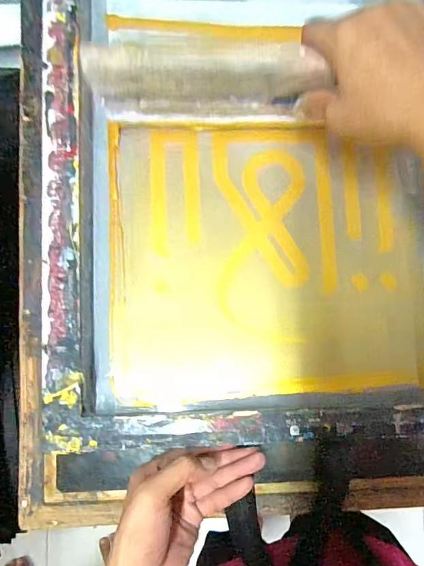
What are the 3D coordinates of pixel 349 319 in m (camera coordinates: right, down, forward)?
(0.135, 0.038, 0.386)

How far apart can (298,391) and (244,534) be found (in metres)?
0.15

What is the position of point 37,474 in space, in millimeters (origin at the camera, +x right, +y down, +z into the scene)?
(-170, 190, 392)

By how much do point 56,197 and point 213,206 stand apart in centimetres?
14.0

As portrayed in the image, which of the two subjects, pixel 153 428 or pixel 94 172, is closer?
pixel 153 428

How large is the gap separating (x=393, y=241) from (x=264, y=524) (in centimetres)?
31.4

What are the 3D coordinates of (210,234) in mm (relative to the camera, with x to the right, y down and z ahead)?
(2, -41, 423)

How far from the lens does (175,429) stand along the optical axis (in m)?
0.34

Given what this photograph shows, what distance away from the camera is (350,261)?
0.41 m

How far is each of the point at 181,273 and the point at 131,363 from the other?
0.326 feet

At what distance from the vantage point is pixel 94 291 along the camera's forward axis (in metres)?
0.41

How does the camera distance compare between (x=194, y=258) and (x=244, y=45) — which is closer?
(x=194, y=258)

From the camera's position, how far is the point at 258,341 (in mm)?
392

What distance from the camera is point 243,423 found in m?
0.33

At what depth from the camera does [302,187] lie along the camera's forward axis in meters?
0.43

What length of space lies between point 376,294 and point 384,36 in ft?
0.65

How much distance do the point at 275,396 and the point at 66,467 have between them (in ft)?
0.72

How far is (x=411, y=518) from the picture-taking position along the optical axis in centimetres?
114.5

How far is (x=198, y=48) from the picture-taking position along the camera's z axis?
0.49m

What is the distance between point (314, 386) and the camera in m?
0.37

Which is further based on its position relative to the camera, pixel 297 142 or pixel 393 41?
pixel 297 142

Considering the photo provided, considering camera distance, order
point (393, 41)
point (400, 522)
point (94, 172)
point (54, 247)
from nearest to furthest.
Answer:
point (393, 41)
point (54, 247)
point (94, 172)
point (400, 522)

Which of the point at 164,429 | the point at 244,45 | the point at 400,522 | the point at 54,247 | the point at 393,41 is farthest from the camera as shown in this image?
the point at 400,522
